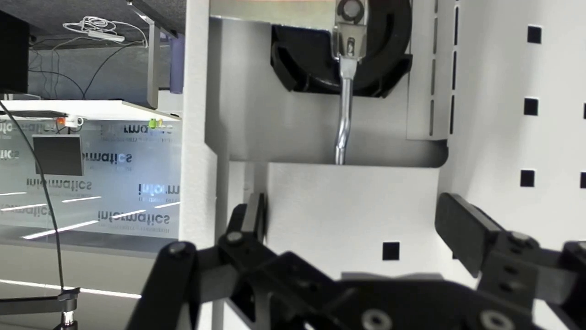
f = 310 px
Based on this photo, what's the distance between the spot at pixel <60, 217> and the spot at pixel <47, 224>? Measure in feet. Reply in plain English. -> I'd say 0.6 feet.
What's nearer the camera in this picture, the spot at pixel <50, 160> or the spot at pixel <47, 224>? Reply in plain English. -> The nearer one is the spot at pixel <50, 160>.
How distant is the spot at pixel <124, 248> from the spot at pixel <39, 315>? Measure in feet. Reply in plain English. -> I get 3.7 feet.
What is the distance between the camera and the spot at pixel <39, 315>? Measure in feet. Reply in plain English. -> 10.1 feet, roughly.
